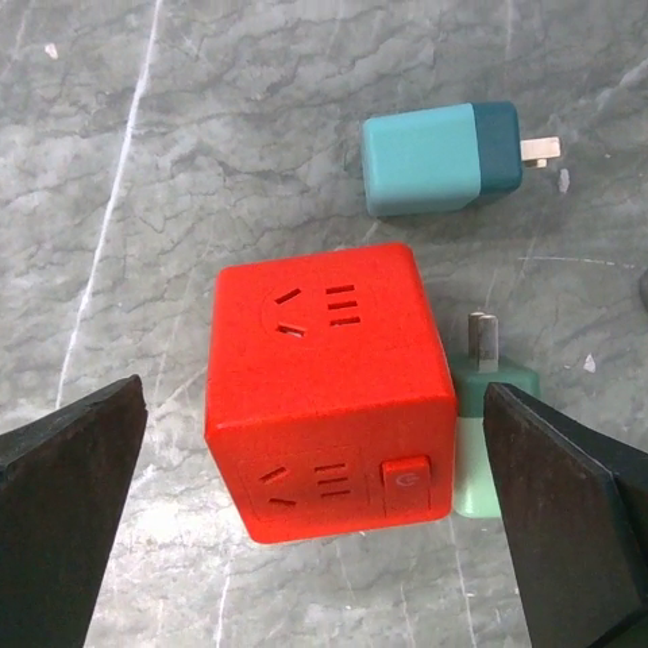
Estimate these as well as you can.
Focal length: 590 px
**Turn this picture upside down. Is the red cube socket then on the right or left of the teal plug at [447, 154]?**
right

**If you subtract the horizontal image position of the teal plug from that of the red cube socket, measured from the left edge, is the result positive?**
no

**If the picture were mirrored top-to-bottom, would the teal plug then sit nearer the bottom edge than the red cube socket?**
yes

